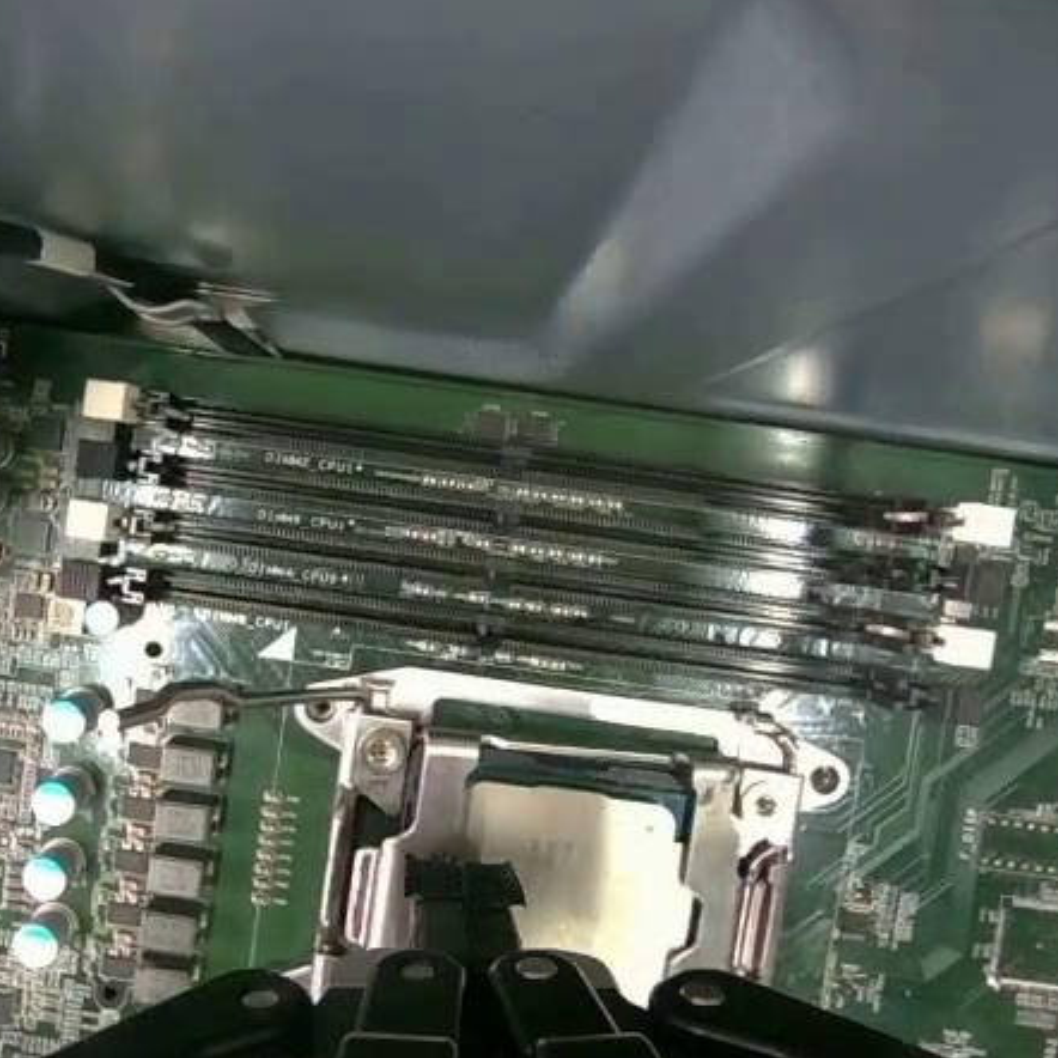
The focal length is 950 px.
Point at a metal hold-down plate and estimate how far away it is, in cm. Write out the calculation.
Position in the image: (640, 819)
Edges: (330, 829), (792, 843)
Size in the image = √((792 - 330)² + (843 - 829)²) = 462 px
Real size ≈ 8.4 cm
Depth = focal length · real size / size in the image = 950 · 8.4 / 462 = 17.3 cm
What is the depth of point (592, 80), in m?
0.07
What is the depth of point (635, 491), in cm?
17.4
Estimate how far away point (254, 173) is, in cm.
9.9
